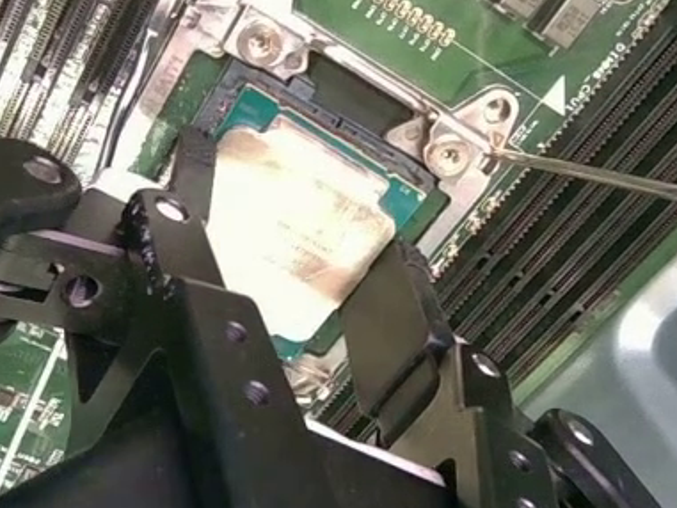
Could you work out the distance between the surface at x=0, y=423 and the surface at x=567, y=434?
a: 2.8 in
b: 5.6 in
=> b
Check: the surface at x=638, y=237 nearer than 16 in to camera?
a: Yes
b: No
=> a
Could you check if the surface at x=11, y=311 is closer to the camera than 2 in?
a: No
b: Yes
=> a
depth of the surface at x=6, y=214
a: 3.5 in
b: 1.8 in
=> a
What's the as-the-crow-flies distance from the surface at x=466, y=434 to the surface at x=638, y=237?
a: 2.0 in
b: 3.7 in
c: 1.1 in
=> b
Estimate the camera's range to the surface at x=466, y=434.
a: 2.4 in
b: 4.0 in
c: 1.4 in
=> b
